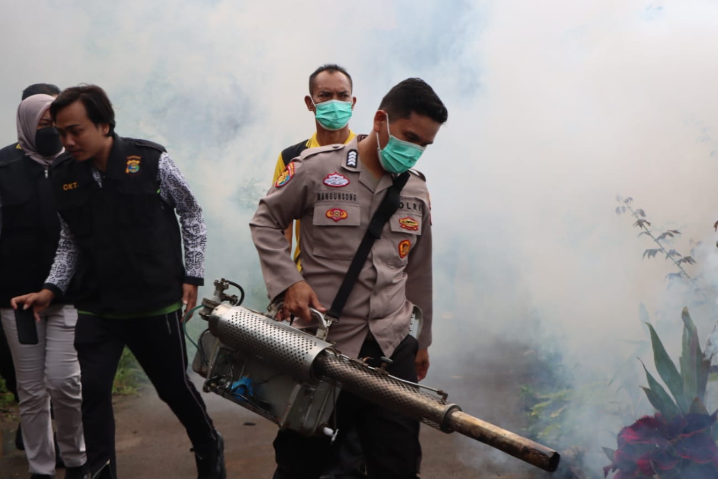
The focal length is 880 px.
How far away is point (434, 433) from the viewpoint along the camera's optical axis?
5140 millimetres

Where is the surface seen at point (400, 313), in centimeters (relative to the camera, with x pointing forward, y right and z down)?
(304, 14, 25)

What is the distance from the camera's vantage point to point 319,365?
2.62 meters

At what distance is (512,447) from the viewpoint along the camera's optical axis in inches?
87.9

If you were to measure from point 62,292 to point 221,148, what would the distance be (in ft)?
14.0

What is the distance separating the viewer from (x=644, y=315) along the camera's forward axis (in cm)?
396

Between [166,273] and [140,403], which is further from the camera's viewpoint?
[140,403]

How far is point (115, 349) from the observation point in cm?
382

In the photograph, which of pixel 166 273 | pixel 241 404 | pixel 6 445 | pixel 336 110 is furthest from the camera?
pixel 6 445

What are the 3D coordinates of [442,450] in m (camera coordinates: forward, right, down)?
(4.82, 0.46, 1.16)

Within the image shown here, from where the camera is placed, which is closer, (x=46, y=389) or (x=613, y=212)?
(x=46, y=389)

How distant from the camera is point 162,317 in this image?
12.4 feet

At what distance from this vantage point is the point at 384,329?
2.93 metres

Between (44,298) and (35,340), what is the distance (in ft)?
0.88

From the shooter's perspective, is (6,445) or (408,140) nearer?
(408,140)

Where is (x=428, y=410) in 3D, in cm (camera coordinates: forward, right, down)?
(245, 19, 48)

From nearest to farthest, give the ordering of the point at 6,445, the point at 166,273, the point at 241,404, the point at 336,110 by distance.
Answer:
the point at 241,404 → the point at 166,273 → the point at 336,110 → the point at 6,445

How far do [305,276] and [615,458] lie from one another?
1.35m

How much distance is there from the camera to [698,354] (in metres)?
3.44

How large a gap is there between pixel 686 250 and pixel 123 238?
10.1 ft

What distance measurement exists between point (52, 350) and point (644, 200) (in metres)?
3.39

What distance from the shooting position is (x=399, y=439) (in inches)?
114

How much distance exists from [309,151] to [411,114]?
38 centimetres
